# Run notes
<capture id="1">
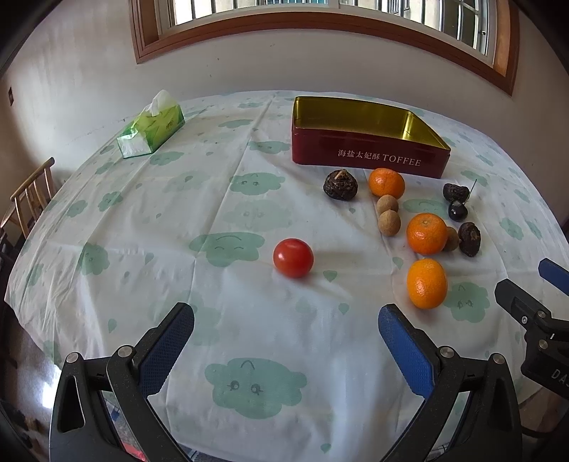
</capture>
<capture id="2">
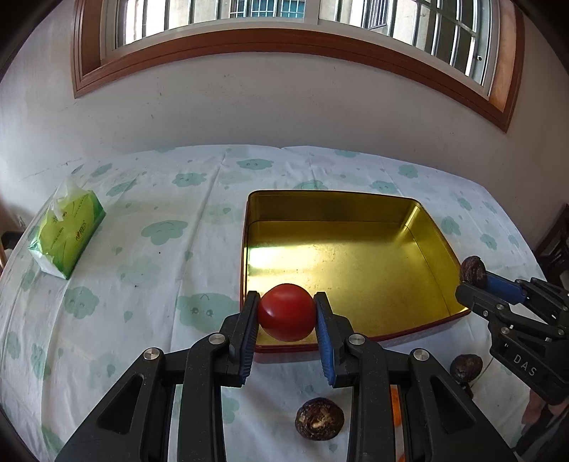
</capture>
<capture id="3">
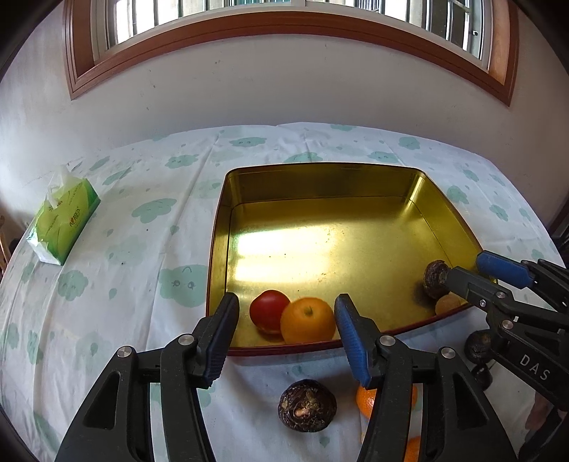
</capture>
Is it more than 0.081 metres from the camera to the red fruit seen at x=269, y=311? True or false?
True
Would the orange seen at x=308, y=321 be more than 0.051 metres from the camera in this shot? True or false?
True
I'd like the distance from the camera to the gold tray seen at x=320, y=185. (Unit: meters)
0.239 metres
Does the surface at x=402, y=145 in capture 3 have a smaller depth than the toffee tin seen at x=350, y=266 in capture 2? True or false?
False
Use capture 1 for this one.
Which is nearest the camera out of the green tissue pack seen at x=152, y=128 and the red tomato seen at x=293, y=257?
The red tomato
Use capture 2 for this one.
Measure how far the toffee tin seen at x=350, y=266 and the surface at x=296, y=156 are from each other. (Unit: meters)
0.265 metres
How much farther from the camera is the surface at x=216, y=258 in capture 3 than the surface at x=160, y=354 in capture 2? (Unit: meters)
0.088 metres
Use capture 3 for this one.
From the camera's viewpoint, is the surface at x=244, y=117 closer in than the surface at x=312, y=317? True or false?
False
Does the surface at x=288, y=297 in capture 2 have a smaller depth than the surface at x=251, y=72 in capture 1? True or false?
True
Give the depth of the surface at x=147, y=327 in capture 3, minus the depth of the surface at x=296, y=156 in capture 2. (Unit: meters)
-0.262 metres
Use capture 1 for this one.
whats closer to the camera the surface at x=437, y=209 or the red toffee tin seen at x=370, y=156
The surface at x=437, y=209
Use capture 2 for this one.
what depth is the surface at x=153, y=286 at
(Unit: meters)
0.204 metres
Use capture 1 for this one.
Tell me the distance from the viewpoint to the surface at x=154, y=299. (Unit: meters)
0.162 metres
